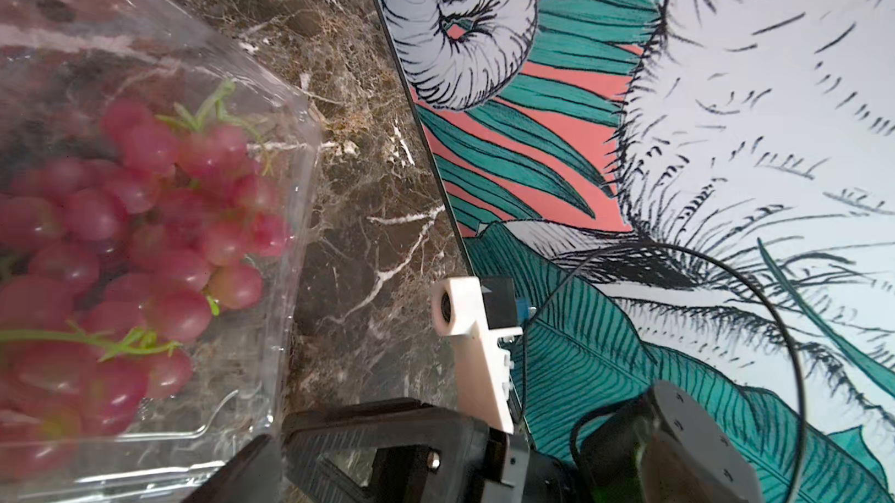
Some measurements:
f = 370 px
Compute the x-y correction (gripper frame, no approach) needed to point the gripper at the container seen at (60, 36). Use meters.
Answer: left by 0.18, then up by 0.09
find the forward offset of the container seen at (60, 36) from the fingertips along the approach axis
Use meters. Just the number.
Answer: 0.13
